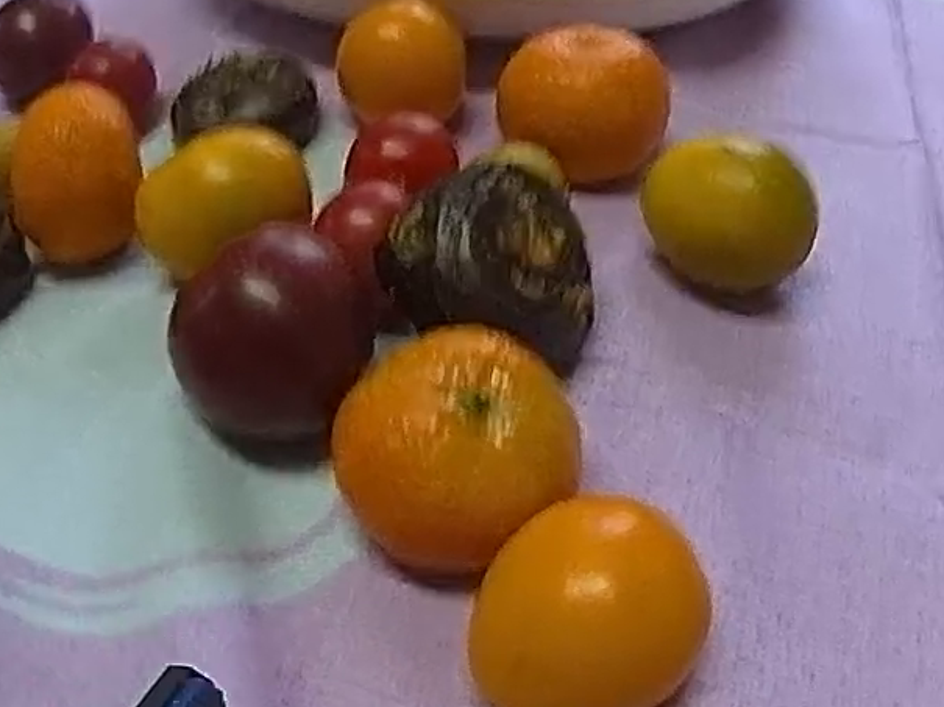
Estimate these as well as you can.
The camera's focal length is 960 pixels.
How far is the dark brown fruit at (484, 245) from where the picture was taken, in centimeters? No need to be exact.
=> The dark brown fruit at (484, 245) has a depth from the camera of 18 centimeters.
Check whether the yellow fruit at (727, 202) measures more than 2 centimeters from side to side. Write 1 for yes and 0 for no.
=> 1
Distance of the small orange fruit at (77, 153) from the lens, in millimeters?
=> The range from the camera to the small orange fruit at (77, 153) is 194 millimeters.
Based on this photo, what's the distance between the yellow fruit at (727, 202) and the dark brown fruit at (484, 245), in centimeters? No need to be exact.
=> Between the yellow fruit at (727, 202) and the dark brown fruit at (484, 245), the distance is 6 centimeters.
